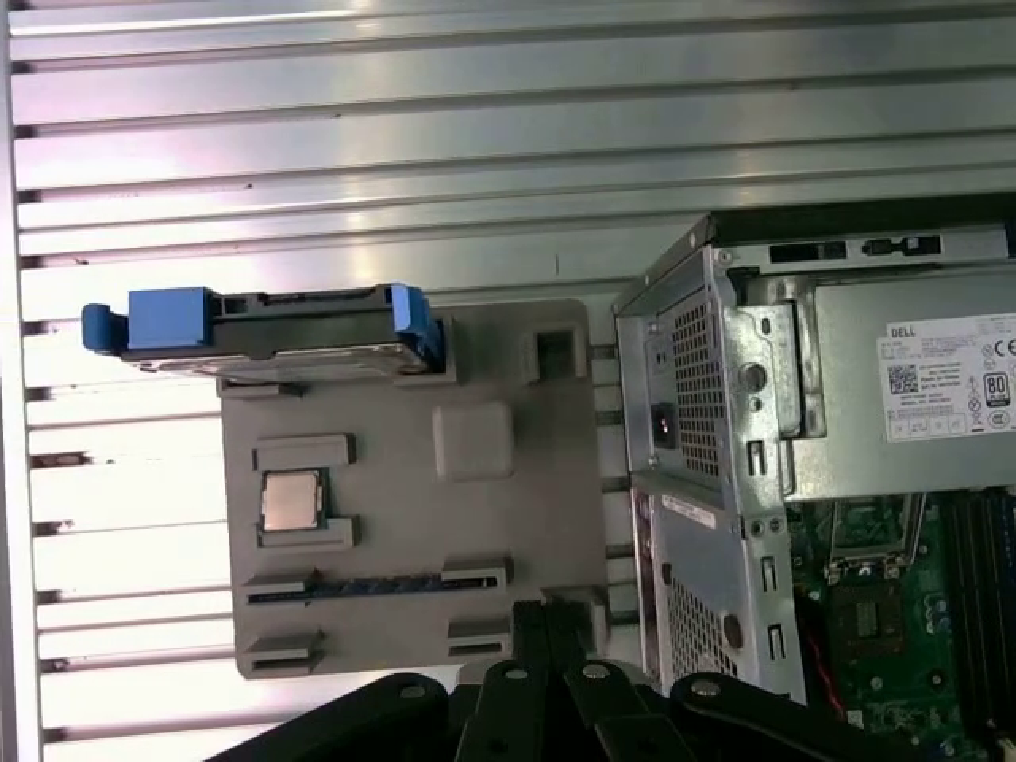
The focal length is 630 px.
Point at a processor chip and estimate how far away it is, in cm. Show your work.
Pixel: (296, 502)
Opposite edges: (291, 471), (294, 530)
Apparent size = √((294 − 291)² + (530 − 471)²) = 59 px
Real size ≈ 3.3 cm
Distance = focal length × real size ÷ apparent size = 630 × 3.3 ÷ 59 = 35.2 cm
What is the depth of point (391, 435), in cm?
36.7
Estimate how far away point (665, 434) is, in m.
0.333
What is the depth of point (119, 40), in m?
0.383
